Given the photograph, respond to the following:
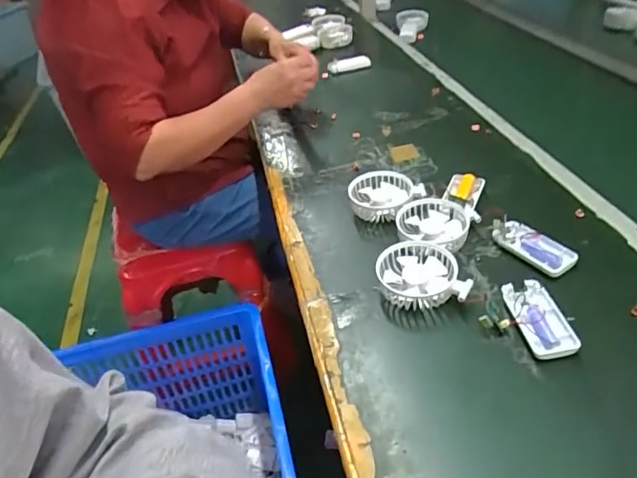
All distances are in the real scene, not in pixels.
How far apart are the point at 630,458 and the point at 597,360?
94 mm

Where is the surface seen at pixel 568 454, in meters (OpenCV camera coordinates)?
(0.209, 0.180, 0.403)

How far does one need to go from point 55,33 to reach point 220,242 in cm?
45.8

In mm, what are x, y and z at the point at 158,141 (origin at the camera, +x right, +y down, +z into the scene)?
(-242, -148, 748)

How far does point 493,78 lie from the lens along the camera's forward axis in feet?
4.024

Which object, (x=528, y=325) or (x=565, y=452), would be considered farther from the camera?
(x=528, y=325)

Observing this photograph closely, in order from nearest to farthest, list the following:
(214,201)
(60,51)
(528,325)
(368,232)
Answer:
(528,325) < (368,232) < (60,51) < (214,201)

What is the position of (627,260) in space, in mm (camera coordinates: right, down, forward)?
(362, 25, 562)

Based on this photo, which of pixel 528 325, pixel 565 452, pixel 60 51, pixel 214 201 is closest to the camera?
pixel 565 452

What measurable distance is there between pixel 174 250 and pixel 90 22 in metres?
0.455

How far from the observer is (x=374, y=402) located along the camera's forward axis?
461 millimetres

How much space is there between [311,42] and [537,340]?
91.8 cm

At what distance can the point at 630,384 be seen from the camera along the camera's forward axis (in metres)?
0.443

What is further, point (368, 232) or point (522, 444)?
point (368, 232)

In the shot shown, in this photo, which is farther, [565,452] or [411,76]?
[411,76]

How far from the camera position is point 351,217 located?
2.244ft

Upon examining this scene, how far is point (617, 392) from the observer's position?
0.439 m

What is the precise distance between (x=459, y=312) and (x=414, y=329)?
0.177 feet

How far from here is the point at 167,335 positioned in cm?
97.5

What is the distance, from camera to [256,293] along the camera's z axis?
1118 mm

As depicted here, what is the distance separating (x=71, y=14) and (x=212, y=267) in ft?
1.768

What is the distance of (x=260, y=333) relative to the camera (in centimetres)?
93.0

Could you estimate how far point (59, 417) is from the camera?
0.290 m
